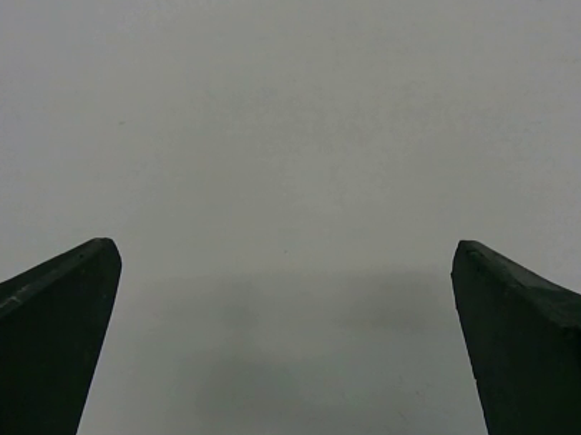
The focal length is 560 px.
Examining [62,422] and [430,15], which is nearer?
[62,422]

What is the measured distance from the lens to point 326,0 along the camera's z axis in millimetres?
267

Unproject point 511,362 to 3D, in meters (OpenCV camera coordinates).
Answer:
(0.043, 0.028, 0.108)

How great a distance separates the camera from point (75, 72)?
0.342m

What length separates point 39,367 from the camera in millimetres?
110

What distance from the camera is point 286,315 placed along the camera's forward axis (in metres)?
0.253

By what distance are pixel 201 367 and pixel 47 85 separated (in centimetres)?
20.6

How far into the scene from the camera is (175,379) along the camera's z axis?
0.276m

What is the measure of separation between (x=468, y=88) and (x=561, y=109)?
38mm

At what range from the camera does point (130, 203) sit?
1.000 feet

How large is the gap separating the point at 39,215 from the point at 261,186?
15.2cm

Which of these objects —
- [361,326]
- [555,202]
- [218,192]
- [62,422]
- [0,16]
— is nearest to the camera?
[62,422]

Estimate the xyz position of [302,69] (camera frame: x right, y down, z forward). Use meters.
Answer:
(0.006, -0.072, 0.268)

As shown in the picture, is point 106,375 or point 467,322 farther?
point 106,375

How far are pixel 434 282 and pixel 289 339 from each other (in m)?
0.069

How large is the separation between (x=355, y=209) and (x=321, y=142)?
0.120ft

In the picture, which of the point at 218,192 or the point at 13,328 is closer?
the point at 13,328

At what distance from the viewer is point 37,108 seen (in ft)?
1.154

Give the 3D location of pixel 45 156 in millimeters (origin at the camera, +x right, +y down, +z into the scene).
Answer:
(-150, -37, 342)

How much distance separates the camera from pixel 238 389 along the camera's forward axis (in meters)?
0.259

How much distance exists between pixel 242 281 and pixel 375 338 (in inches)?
2.73

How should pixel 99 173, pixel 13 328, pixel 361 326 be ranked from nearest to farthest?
pixel 13 328 → pixel 361 326 → pixel 99 173

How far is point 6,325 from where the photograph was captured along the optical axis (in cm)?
9.8
